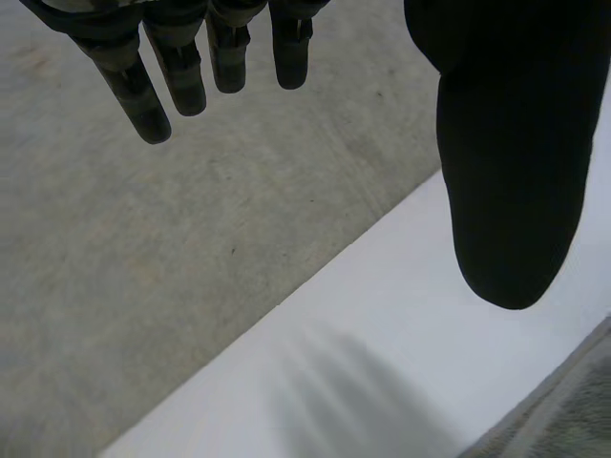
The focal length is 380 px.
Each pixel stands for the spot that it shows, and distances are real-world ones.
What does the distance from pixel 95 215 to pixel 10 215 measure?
0.09 metres

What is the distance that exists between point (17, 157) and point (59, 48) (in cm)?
13.2

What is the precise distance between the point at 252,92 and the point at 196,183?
0.465 ft

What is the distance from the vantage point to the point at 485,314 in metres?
0.28

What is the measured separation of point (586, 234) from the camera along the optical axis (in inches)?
11.42

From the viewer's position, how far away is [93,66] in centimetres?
42.9

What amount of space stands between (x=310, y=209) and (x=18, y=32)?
391mm

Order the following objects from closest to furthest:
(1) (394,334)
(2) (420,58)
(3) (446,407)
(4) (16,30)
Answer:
(3) (446,407) → (1) (394,334) → (4) (16,30) → (2) (420,58)

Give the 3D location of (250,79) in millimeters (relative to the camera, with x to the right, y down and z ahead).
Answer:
(-73, -200, 490)

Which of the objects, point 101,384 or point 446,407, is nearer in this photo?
point 446,407

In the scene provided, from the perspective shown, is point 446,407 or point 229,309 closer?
point 446,407

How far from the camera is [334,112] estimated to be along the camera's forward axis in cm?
53.3

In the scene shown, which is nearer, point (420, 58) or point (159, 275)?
point (159, 275)

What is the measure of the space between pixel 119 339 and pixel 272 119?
0.35 meters

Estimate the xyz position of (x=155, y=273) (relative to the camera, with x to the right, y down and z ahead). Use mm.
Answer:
(-193, 53, 476)

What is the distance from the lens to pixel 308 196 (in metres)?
0.53

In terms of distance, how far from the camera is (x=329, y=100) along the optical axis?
529mm

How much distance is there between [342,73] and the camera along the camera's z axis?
0.53 metres

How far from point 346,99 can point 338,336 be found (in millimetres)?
336

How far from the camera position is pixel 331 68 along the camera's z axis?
52.5cm

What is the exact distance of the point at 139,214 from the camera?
0.46 metres

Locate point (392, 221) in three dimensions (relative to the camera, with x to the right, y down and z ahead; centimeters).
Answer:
(12.3, -1.5, 53.5)

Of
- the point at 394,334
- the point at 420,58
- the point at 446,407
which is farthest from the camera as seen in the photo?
the point at 420,58
